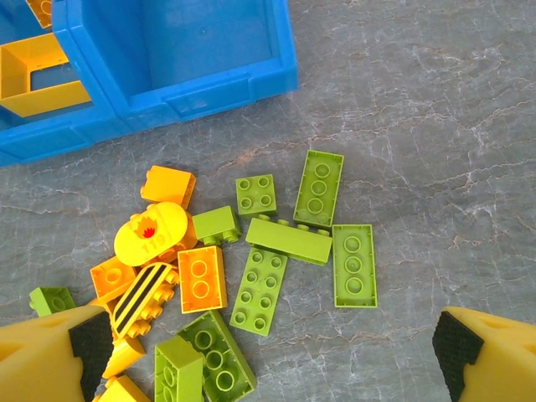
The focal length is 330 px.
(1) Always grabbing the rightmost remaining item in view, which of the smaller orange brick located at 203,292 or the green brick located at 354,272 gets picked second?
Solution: The smaller orange brick
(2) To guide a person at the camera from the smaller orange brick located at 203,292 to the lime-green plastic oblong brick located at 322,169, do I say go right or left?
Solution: Right
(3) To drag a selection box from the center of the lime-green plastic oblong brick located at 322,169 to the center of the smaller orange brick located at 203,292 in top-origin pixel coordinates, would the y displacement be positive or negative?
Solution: Positive
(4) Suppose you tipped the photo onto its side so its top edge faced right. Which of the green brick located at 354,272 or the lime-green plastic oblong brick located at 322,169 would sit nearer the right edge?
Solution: The lime-green plastic oblong brick
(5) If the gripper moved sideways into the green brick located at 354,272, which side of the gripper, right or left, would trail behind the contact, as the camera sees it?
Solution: Left
